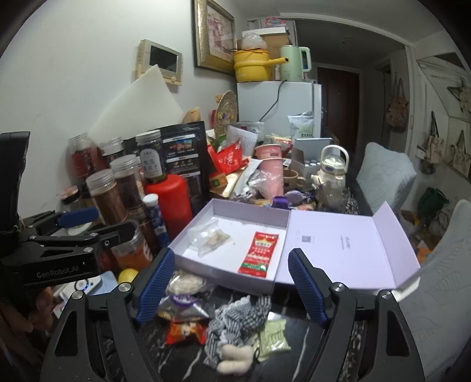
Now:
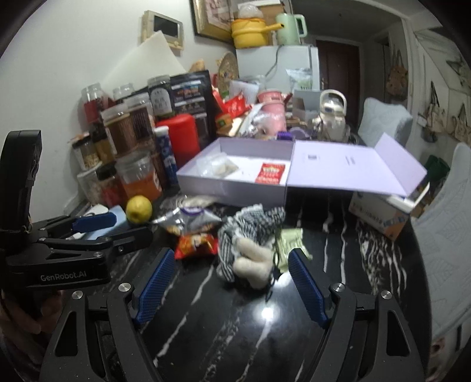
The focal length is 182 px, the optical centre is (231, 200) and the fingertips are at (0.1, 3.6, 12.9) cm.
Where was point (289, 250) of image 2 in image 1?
[270, 343]
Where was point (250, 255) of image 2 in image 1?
[232, 357]
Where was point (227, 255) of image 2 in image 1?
[213, 351]
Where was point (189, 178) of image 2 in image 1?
[179, 257]
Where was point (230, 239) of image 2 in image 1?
[216, 337]
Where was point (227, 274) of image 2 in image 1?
[213, 364]
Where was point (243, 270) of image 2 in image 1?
[225, 372]
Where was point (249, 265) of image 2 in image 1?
[231, 366]
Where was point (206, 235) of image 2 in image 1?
[195, 325]
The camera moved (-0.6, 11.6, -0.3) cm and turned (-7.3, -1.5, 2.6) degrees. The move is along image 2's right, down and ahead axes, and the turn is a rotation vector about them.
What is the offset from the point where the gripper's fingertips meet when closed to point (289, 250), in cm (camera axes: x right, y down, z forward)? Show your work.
Same point in image 1: (270, 343)
Lens distortion: too large to triangulate
Depth by eye ≈ 23.6 cm
Right of the camera ≈ 8.1 cm
Down from the camera ≈ 7.0 cm
Offset = (right, down, depth) - fingertips = (8.1, 7.0, 23.6) - (0.1, 3.6, 12.9) = (8.0, 3.4, 10.7) cm
If I closed now, would that point be between the fingertips? no
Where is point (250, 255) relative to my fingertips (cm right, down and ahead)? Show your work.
Same point in image 1: (232, 357)
Lens distortion: too large to triangulate
Depth by eye ≈ 19.4 cm
Right of the camera ≈ 2.1 cm
Down from the camera ≈ 6.1 cm
Offset = (right, down, depth) - fingertips = (2.1, 6.1, 19.4) - (0.1, 3.6, 12.9) = (2.0, 2.5, 6.5) cm
If I closed now, would that point be between the fingertips? no
